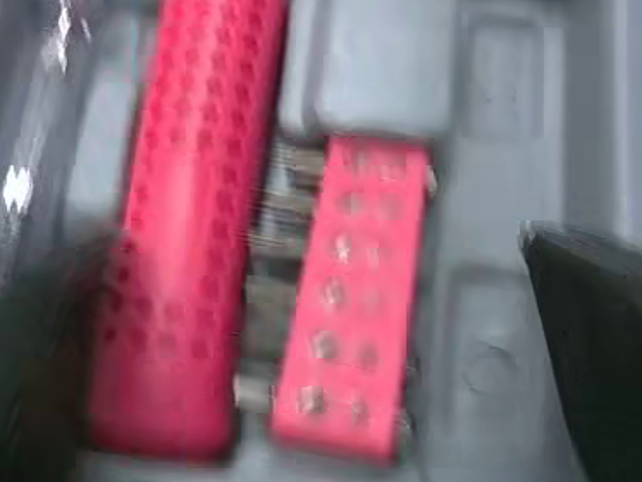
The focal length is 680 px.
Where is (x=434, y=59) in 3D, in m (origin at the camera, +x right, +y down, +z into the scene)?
(0.018, -0.029, 0.107)

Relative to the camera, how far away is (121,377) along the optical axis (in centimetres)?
9.5

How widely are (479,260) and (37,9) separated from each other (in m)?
0.092

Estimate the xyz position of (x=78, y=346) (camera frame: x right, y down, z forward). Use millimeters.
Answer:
(-30, 13, 84)

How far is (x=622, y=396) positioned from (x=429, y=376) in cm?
3.9

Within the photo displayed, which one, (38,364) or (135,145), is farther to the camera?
(135,145)

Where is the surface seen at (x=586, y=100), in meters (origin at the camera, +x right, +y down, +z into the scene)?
(0.044, -0.023, 0.112)

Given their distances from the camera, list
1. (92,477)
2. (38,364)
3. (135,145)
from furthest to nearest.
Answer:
(135,145), (92,477), (38,364)

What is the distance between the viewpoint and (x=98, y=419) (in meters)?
0.094

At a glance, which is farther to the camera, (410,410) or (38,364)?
(410,410)

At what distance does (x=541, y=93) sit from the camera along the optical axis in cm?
11.8

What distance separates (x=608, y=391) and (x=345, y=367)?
3.5 centimetres

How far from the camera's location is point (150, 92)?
10.9 cm

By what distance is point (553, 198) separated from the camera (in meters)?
0.113

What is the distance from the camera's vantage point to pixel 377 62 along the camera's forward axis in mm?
107

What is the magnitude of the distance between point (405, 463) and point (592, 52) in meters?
0.073

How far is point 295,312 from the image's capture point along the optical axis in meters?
0.098

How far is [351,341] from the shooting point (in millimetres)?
97

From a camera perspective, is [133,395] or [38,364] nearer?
[38,364]

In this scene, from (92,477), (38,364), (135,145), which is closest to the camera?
(38,364)

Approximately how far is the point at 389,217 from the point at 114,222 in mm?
44

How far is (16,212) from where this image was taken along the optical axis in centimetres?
11.2
